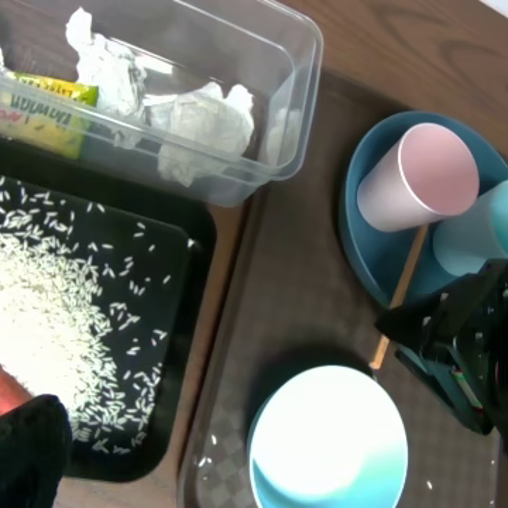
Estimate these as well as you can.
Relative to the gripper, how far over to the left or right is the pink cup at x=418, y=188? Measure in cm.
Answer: About 10.3 centimetres to the right.
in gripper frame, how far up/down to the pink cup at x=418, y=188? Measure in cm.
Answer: The gripper's vertical error to the pink cup at x=418, y=188, expressed in its own frame, is 3.5 centimetres down.
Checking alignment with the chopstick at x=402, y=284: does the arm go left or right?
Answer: The chopstick at x=402, y=284? right.
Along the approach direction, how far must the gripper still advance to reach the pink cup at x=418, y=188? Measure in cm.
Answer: About 26.3 centimetres, forward only.
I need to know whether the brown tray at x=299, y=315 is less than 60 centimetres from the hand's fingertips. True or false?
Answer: True
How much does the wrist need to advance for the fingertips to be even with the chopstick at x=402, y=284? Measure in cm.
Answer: Something like 24.8 centimetres.
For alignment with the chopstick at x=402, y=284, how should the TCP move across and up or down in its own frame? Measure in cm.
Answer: To center the chopstick at x=402, y=284 on the tool axis, the gripper moves 9.6 centimetres to the right and 11.0 centimetres down.
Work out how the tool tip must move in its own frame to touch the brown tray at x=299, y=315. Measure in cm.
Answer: Move 1.4 centimetres to the right, 13.8 centimetres down and 24.6 centimetres forward.
